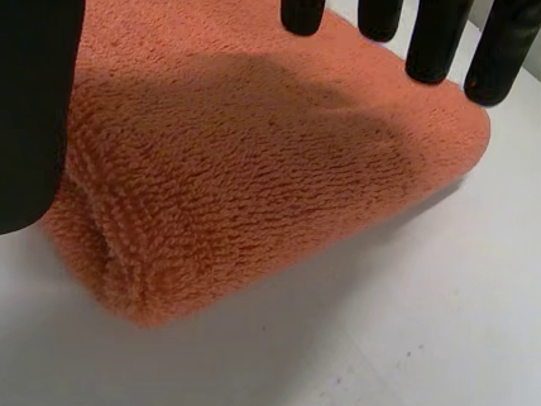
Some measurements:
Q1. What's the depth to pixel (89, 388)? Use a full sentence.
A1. The camera's distance to pixel (89, 388) comes out to 5.5 inches.

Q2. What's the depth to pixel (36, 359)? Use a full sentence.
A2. The camera's distance to pixel (36, 359) comes out to 5.5 inches.

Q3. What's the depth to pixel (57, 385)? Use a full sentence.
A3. The camera's distance to pixel (57, 385) comes out to 5.4 inches.

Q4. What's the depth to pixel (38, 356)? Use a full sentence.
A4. The camera's distance to pixel (38, 356) comes out to 5.5 inches.

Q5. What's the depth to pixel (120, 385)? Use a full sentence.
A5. The camera's distance to pixel (120, 385) comes out to 5.6 inches.

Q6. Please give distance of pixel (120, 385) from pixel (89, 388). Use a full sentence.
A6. Going straight from pixel (120, 385) to pixel (89, 388) covers 0.3 inches.

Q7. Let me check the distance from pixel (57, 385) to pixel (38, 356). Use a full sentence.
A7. In the real scene, pixel (57, 385) and pixel (38, 356) are separated by 0.4 inches, point to point.

